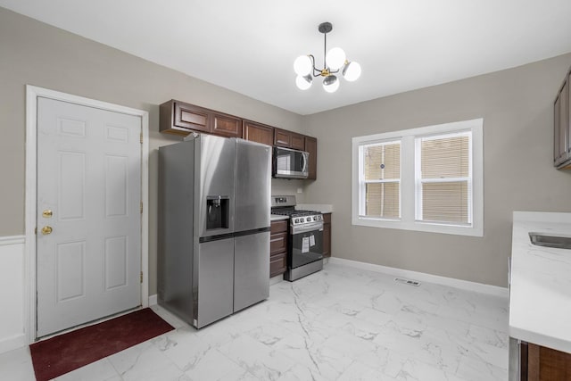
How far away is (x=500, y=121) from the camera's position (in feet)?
10.4

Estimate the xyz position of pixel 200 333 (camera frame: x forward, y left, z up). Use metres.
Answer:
(2.41, 0.76, -1.28)

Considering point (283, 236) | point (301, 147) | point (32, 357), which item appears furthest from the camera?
point (301, 147)

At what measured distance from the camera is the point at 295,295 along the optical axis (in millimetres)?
3244

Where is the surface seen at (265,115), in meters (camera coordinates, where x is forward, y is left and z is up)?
(4.38, 0.33, 1.22)

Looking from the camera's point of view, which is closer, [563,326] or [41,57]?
[563,326]

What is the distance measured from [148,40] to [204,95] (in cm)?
98

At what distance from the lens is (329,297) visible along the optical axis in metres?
3.19

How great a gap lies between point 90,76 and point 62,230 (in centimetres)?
147

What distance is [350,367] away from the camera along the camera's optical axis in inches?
76.3

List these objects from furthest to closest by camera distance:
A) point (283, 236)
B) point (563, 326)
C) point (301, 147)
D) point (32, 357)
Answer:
point (301, 147)
point (283, 236)
point (32, 357)
point (563, 326)

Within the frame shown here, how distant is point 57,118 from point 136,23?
1088 millimetres

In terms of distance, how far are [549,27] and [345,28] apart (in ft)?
5.81

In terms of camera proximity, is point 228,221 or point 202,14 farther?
point 228,221

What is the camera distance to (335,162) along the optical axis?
4625 millimetres

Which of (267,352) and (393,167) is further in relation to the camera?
(393,167)

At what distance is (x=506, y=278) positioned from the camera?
312 cm

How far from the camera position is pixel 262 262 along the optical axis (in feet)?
10.1

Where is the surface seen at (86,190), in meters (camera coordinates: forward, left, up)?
(2.54, 1.89, 0.00)

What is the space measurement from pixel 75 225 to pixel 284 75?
2.76 metres

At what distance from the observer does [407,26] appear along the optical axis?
236cm

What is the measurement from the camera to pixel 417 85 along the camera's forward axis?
144 inches

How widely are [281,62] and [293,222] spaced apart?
2.00 meters
